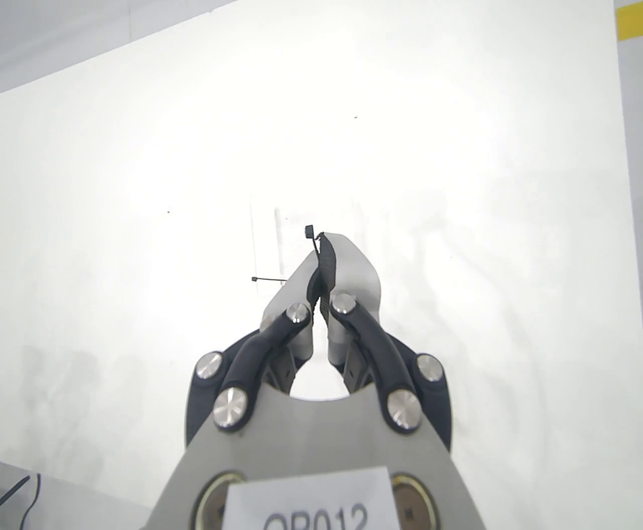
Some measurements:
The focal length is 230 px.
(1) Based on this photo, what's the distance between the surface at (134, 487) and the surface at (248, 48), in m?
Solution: It comes to 0.548 m.
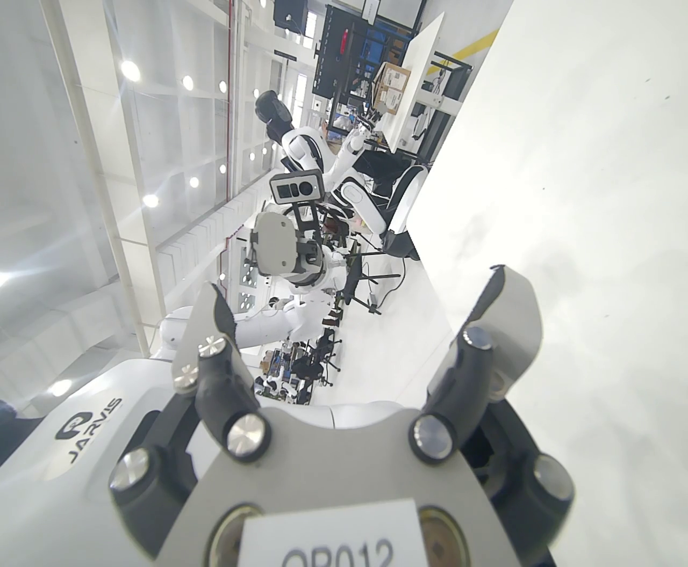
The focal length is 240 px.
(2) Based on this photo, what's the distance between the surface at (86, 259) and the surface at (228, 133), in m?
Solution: It comes to 3.074 m.
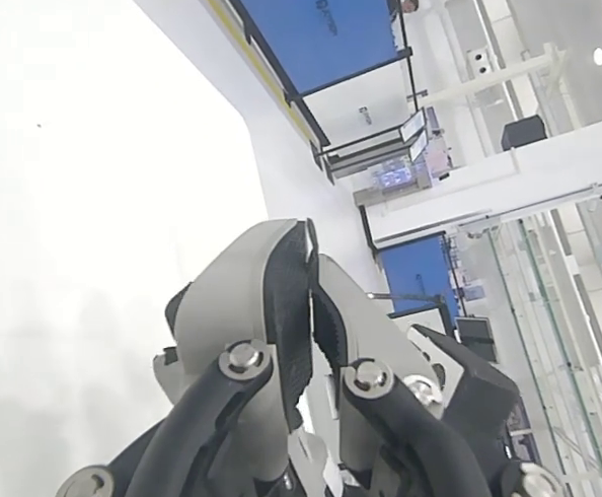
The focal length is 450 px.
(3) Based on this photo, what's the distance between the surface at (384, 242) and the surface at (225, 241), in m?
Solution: It comes to 3.450 m.
